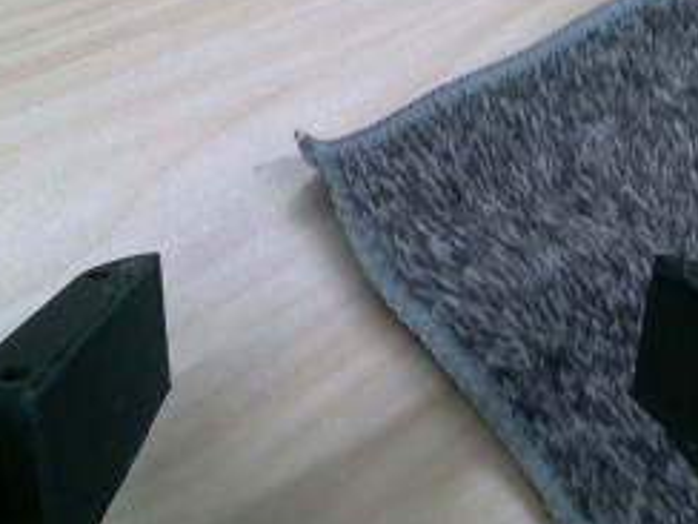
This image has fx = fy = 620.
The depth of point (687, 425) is 8.5 cm.
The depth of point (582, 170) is 13.9 cm.
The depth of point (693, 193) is 14.2 cm.
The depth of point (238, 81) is 14.2 cm.
